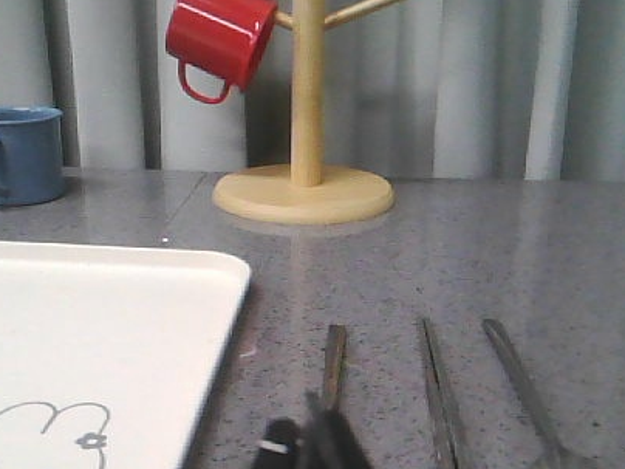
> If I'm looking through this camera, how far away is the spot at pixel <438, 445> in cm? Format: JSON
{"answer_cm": 29.3}
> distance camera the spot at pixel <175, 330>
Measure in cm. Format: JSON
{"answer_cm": 38.9}
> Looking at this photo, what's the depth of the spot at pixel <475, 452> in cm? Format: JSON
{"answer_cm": 29.4}
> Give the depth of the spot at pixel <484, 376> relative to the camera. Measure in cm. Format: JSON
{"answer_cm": 35.0}
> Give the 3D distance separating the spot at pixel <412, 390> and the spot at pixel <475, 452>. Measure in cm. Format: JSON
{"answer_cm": 5.0}
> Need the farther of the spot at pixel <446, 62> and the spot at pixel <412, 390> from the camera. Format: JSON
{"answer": "spot at pixel <446, 62>"}
